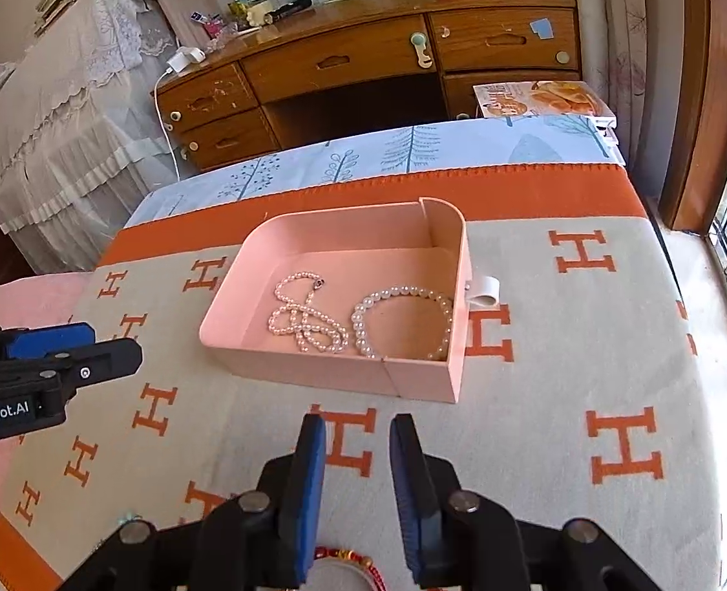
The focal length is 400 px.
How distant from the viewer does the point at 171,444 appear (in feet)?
0.865

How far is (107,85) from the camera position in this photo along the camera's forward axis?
38.49 inches

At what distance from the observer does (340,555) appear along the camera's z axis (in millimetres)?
180

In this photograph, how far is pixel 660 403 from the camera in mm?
181

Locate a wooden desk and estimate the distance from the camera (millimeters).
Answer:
(388, 52), 802 millimeters

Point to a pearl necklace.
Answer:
(304, 311)

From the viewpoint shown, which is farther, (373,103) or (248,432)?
(373,103)

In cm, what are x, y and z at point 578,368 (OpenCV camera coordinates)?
(13.2, 4.3, 21.3)

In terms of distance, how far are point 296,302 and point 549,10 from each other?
32.47 inches

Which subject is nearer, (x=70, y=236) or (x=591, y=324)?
(x=591, y=324)

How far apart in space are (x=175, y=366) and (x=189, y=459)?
0.304ft

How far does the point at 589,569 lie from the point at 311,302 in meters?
0.276

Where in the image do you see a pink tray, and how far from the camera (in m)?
(239, 353), 0.245 m

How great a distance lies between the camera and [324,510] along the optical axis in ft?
0.675

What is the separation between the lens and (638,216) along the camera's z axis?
0.268m

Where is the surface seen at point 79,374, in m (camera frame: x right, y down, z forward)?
(-0.123, 0.032, 0.136)

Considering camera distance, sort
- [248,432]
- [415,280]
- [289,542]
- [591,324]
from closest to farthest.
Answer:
[289,542] < [591,324] < [248,432] < [415,280]

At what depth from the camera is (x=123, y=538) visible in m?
0.056

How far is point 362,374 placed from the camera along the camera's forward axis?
0.223 metres

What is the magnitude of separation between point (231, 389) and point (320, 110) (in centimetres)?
109.9

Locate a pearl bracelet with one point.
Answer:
(400, 324)
